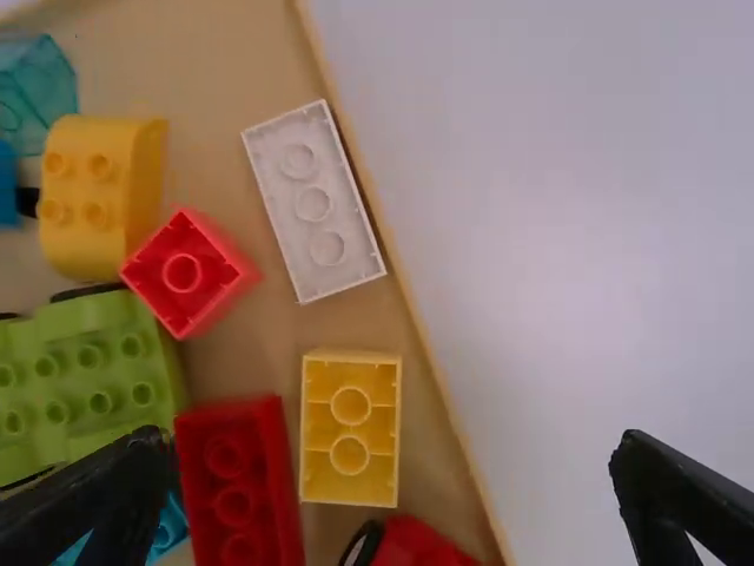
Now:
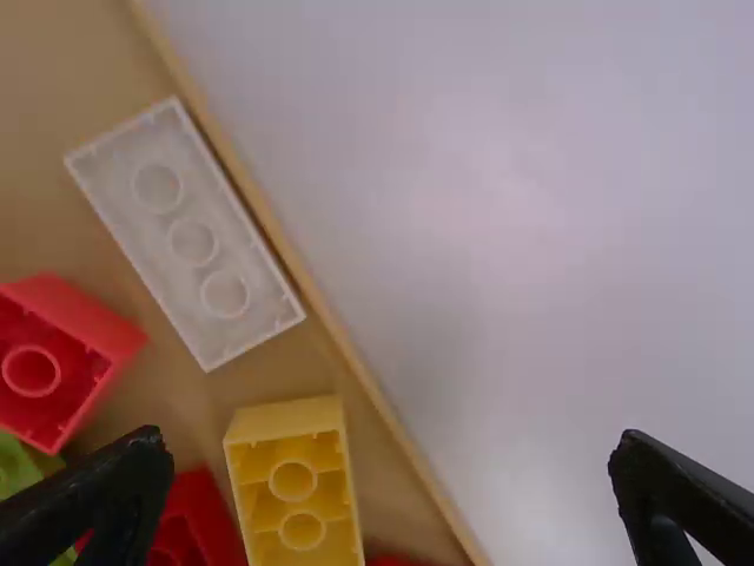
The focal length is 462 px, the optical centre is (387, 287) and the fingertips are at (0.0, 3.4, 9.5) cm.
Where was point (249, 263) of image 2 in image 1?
[351, 225]
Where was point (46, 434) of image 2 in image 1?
[178, 322]
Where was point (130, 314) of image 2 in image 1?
[256, 258]
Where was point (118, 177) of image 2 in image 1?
[274, 148]
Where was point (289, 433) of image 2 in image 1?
[356, 360]
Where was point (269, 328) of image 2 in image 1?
[356, 278]
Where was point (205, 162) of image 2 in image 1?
[335, 144]
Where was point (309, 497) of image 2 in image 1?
[361, 424]
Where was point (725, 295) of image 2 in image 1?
out of view
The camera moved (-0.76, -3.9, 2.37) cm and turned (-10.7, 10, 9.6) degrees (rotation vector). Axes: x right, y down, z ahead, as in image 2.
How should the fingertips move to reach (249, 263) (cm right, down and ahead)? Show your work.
In image 1: (351, 225)
Lens distortion: small
Corrected for the turn = (351, 225) rotated by (10.7, -10, -9.6) degrees = (246, 145)
Shift in y = 145 - 263 = -118 px
Pixels from centre = 145 - 287 = -142 px
Depth = (focal length * move down - pixels from centre * move ahead) / shift = (462 * (-3.9) - (-142) * 2.37) / (-118) = (-1801.8 - (-336.54)) / (-118) = -1465.26 / (-118) = 12.4 cm
Right of the camera = (x - centre x) * depth / focal length = (249 - 387) * 12.4 / 462 = -3.7 cm
Down from the camera = (y - centre y) * depth / focal length = (263 - 287) * 12.4 / 462 = -0.6 cm
Offset = (right, down, depth) - fingertips = (-3.7, -0.6, 12.4) - (0.0, 3.4, 9.5) = (-3.7, -4.0, 2.9) cm
Between the fingers? no
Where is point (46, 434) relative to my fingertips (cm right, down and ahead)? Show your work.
In image 1: (178, 322)
Lens distortion: small
Corrected for the turn = (178, 322) rotated by (10.7, -10, -9.6) degrees = (75, 280)
Shift in y = 280 - 434 = -154 px
Pixels from centre = 280 - 287 = -7 px
Depth = (focal length * move down - pixels from centre * move ahead) / shift = (462 * (-3.9) - (-7) * 2.37) / (-154) = (-1801.8 - (-16.59)) / (-154) = -1785.21 / (-154) = 11.6 cm
Right of the camera = (x - centre x) * depth / focal length = (46 - 387) * 11.6 / 462 = -8.6 cm
Down from the camera = (y - centre y) * depth / focal length = (434 - 287) * 11.6 / 462 = 3.7 cm
Offset = (right, down, depth) - fingertips = (-8.6, 3.7, 11.6) - (0.0, 3.4, 9.5) = (-8.6, 0.3, 2.1) cm
Between the fingers? no
